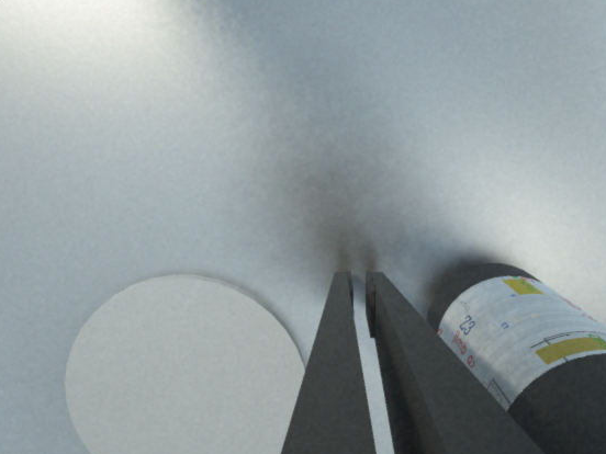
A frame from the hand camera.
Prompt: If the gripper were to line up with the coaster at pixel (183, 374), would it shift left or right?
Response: Left

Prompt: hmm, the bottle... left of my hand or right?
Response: Right

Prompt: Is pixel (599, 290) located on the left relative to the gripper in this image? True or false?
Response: False

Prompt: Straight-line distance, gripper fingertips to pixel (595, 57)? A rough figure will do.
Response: 119 millimeters

